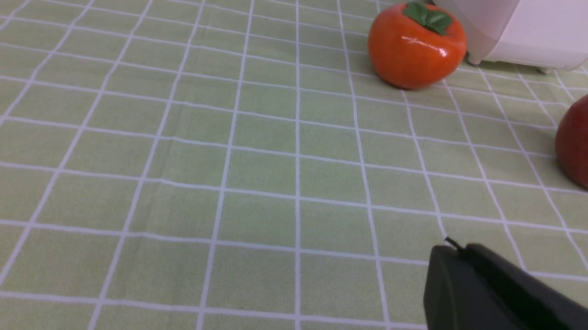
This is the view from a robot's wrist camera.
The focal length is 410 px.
Q1. Relative to the camera, is the surface at (272,166) farther off than the surface at (50,250)? Format: JSON
A1. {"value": true}

Q2. How much distance separates the camera from the surface at (103,76) (cm)? Format: JSON
A2. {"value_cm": 29.0}

Q3. Which one is deeper in the image, the surface at (258,295) or the surface at (167,99)? Format: JSON
A3. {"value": "surface at (167,99)"}

Q4. Checking: how far is the surface at (128,218) from my camera right now (cm)? Format: JSON
A4. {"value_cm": 21.7}

